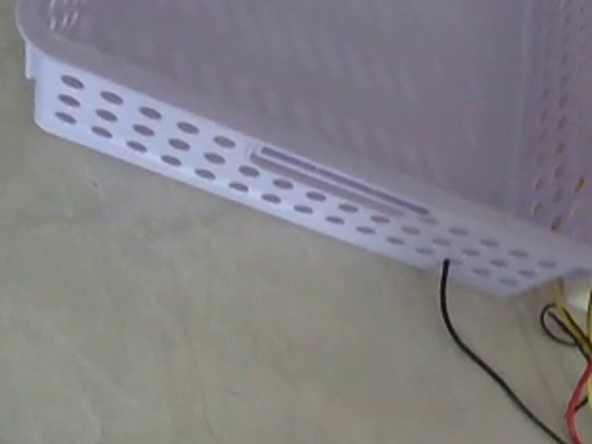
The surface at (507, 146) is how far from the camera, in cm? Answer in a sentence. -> Along the camera's viewing axis, the surface at (507, 146) is 41.3 cm out.
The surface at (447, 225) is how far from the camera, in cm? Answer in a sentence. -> Along the camera's viewing axis, the surface at (447, 225) is 31.0 cm out.
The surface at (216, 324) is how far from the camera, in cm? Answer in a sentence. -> Along the camera's viewing axis, the surface at (216, 324) is 32.2 cm out.
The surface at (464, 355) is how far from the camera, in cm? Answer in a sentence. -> Along the camera's viewing axis, the surface at (464, 355) is 35.8 cm out.
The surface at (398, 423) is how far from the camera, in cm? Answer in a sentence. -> Along the camera's viewing axis, the surface at (398, 423) is 33.4 cm out.
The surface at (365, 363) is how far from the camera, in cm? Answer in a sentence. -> Along the camera's viewing axis, the surface at (365, 363) is 33.9 cm out.
